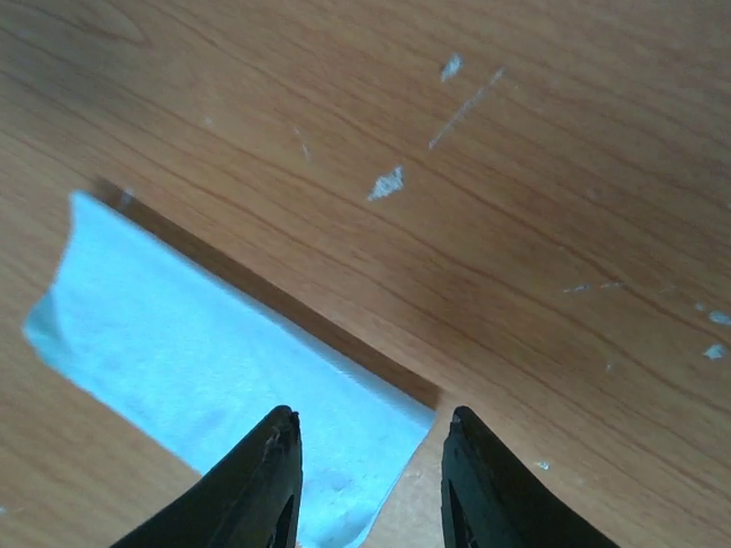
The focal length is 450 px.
<question>Straight-line distance, gripper fingertips to the pale blue cloth at pixel (181, 353)?
(A) 8.8 cm (B) 48.3 cm (C) 15.5 cm (D) 27.3 cm</question>
<answer>A</answer>
